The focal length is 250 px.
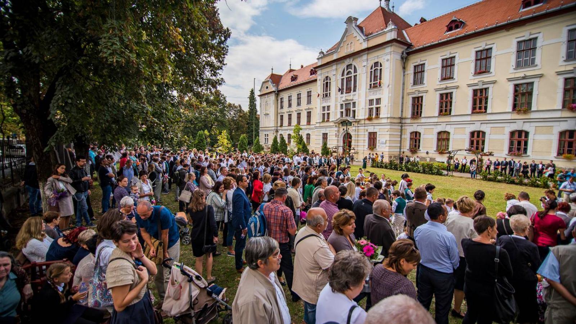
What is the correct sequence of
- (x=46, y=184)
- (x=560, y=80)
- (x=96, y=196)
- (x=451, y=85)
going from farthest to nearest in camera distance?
(x=451, y=85) > (x=560, y=80) > (x=96, y=196) > (x=46, y=184)

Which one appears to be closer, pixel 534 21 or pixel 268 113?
pixel 534 21

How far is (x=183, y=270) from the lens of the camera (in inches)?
129

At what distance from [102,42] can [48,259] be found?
427cm

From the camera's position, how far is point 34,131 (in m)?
7.02

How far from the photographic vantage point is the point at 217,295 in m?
3.75

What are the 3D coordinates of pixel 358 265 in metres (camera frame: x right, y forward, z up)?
(0.60, 2.14, -0.88)

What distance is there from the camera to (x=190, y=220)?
6.95 metres

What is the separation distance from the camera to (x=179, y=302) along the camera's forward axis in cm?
333

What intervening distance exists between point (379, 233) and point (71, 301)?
14.0 feet

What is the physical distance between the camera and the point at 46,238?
3.86 meters

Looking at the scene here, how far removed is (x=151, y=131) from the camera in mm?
8398

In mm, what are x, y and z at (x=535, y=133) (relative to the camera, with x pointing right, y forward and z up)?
(20329, 20562, 2318)

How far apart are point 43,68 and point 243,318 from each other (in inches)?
317

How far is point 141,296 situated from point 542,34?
30.2 m

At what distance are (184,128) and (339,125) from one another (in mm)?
28980

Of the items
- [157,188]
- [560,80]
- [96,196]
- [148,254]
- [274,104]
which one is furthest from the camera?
[274,104]

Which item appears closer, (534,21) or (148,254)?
(148,254)

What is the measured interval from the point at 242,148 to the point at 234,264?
131 feet

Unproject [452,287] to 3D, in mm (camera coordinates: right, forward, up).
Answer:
(2261, 3449, -1731)

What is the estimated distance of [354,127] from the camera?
33000mm

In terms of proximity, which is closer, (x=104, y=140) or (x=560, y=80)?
(x=104, y=140)

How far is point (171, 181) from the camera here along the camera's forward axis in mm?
14023
